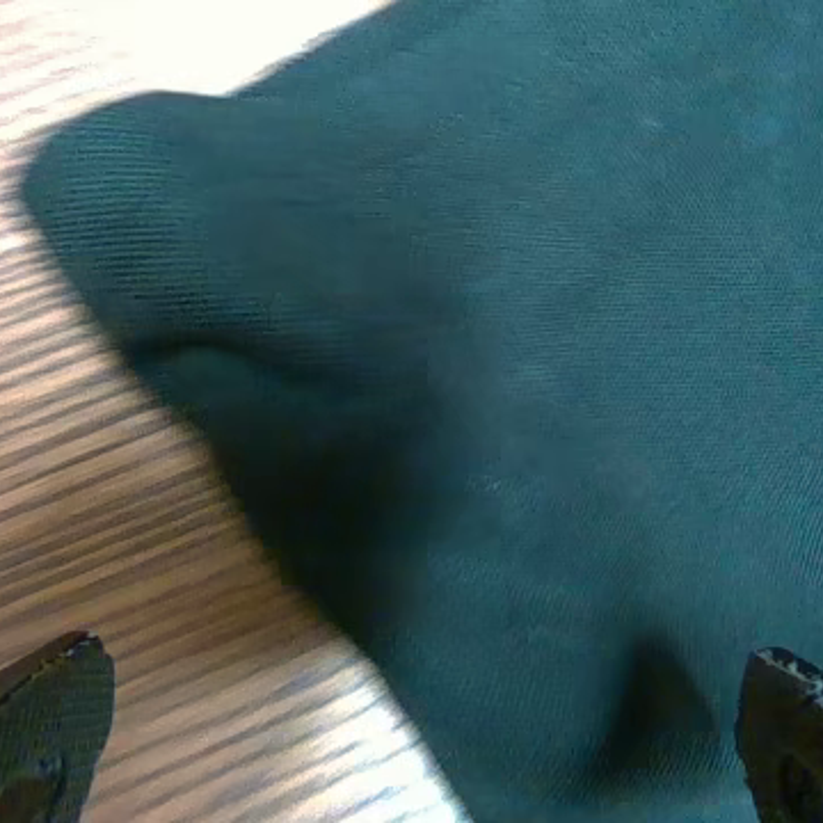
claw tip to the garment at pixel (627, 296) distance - 7.5 cm
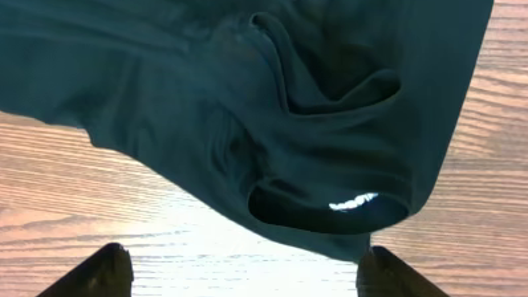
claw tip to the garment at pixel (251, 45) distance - 24.7 cm
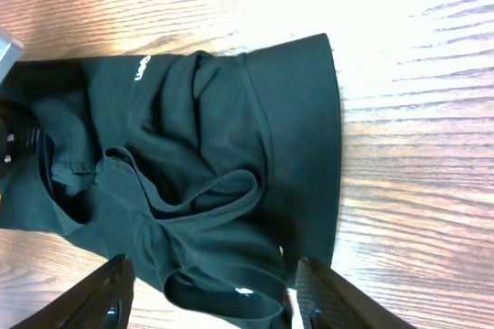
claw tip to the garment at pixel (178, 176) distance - 14.9 cm
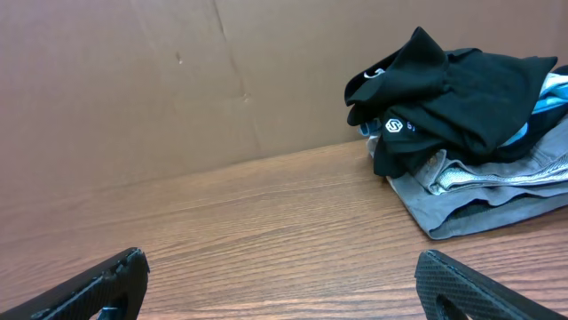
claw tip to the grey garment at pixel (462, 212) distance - 31.2 cm
